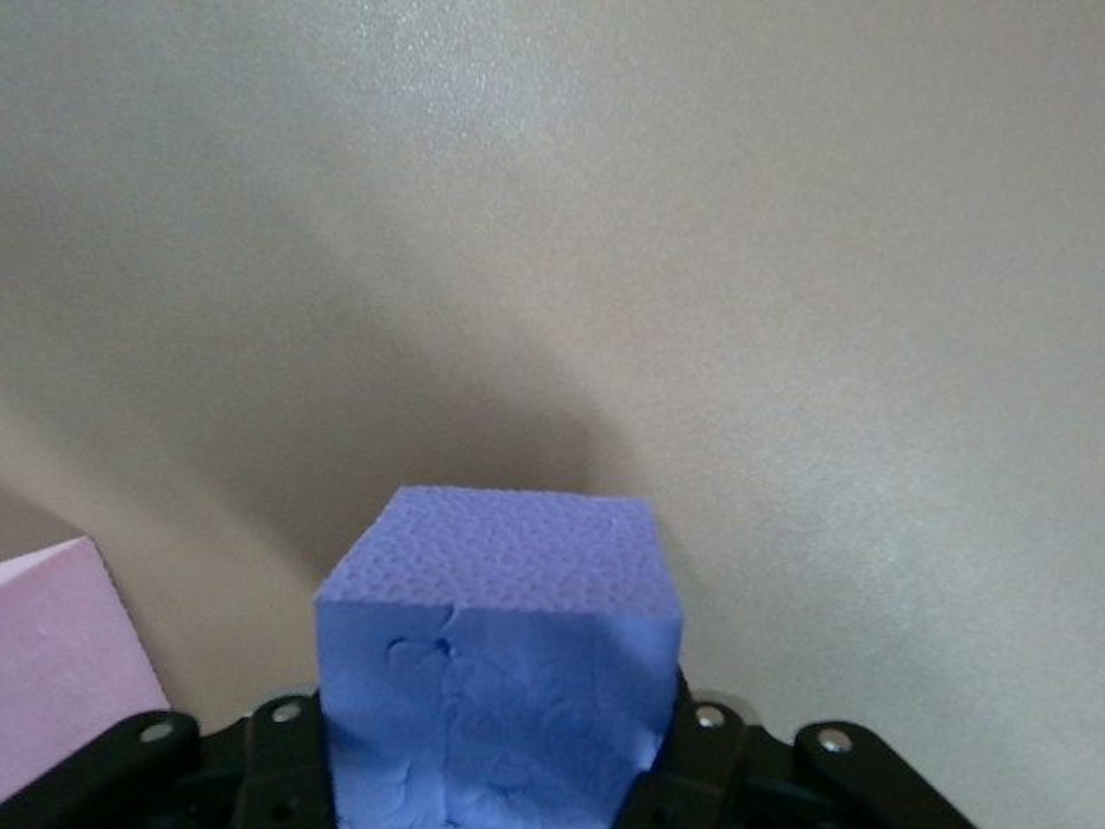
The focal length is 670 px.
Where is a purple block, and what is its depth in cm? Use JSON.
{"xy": [501, 629], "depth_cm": 10.3}
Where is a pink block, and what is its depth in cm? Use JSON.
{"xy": [75, 665], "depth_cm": 17.3}
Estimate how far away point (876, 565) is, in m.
0.185
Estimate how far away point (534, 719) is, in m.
0.106
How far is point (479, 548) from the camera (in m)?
0.125
